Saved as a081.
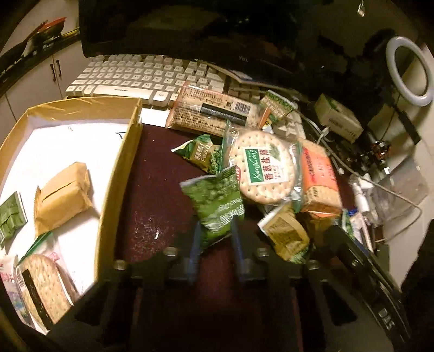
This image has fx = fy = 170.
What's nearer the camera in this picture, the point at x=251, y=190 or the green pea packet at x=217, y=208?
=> the green pea packet at x=217, y=208
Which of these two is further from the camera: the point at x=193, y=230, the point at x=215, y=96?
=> the point at x=215, y=96
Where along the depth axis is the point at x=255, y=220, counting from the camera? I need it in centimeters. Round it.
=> about 16 cm
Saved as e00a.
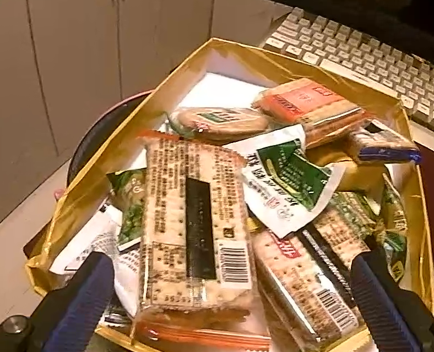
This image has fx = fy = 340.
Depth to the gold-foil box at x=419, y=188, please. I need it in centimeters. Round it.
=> about 24 cm
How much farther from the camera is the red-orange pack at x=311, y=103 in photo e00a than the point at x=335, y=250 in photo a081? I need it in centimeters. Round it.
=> 18 cm
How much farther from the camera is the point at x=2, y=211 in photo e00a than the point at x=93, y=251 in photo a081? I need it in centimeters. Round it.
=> 87 cm
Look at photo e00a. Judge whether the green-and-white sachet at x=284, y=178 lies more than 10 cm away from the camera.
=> yes
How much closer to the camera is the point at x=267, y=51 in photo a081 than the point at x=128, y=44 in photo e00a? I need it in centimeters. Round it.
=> 99 cm
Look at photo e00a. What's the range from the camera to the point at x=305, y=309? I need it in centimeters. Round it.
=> about 16 cm
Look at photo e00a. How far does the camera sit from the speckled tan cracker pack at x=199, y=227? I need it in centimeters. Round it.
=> about 17 cm
